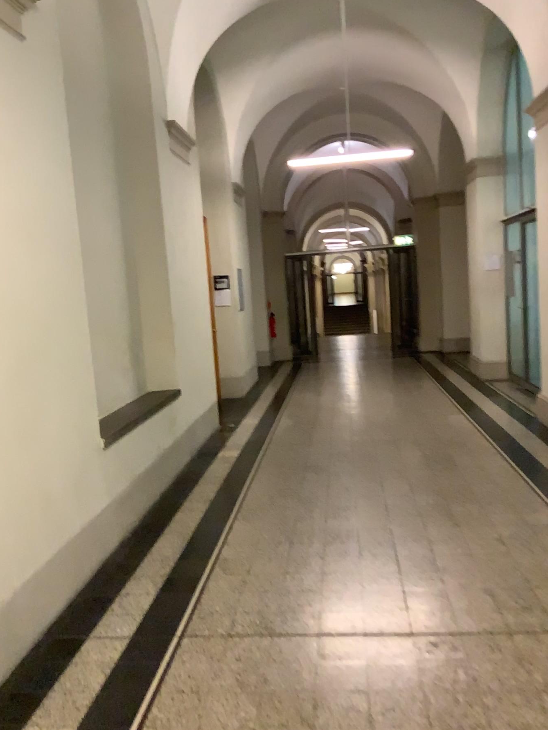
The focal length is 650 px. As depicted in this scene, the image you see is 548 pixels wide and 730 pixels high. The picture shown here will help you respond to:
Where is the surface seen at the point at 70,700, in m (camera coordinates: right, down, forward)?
(-0.77, 1.28, 2.49)

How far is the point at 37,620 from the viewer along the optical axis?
2957mm

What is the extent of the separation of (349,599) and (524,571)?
3.00ft

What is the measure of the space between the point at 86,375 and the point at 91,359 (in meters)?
0.71

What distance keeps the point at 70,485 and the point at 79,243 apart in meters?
1.73

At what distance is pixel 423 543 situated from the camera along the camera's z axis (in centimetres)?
374

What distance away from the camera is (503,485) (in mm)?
4638

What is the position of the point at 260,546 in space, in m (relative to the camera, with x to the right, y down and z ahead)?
(-0.08, 1.07, 3.85)

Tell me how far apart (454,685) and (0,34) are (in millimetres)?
3287

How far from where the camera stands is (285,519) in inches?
168

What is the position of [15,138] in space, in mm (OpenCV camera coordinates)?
(-1181, -1032, 2943)

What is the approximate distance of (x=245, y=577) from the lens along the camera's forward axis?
3466mm

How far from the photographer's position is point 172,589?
3398 millimetres

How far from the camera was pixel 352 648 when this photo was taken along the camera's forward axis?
108 inches

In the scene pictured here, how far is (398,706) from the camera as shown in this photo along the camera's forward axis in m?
2.35

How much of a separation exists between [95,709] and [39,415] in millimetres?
1315

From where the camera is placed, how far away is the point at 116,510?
4058 mm

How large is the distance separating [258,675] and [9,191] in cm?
231
